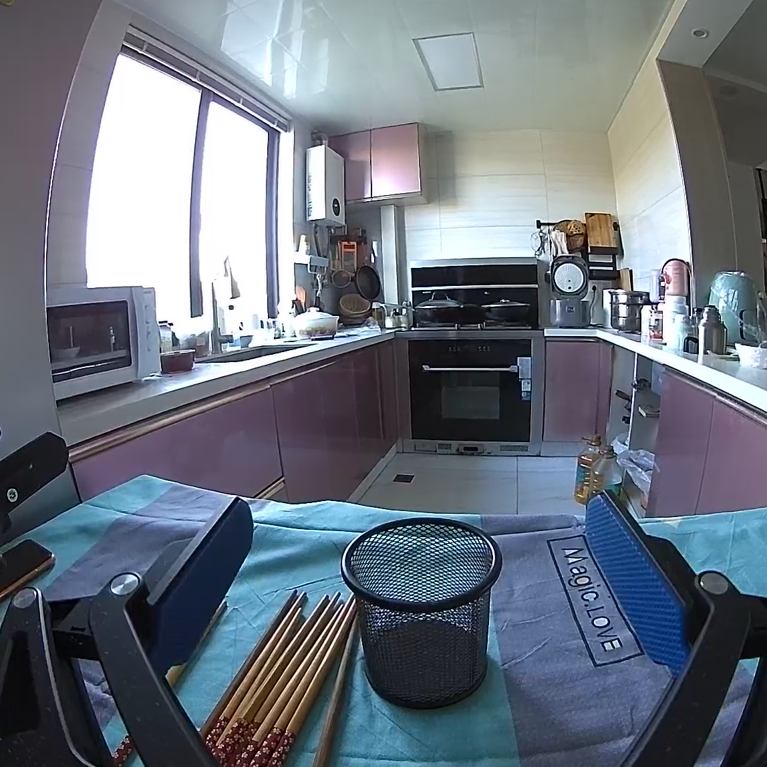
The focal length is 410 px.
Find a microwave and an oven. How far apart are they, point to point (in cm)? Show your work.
Microwave: pixel (100, 331), depth ≈ 74.8 cm
Oven: pixel (475, 385), depth ≈ 244.3 cm
Offset in the image plane ≈ 109.9 cm
Depth offset = 244.3 − 74.8 = 169.5 cm
Distance = √(offset in the image plane² + depth offset²) = √(109.9² + 169.5²) = 202.0 cm
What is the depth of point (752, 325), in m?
1.188
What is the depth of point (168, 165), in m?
1.386
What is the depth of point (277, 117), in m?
1.993
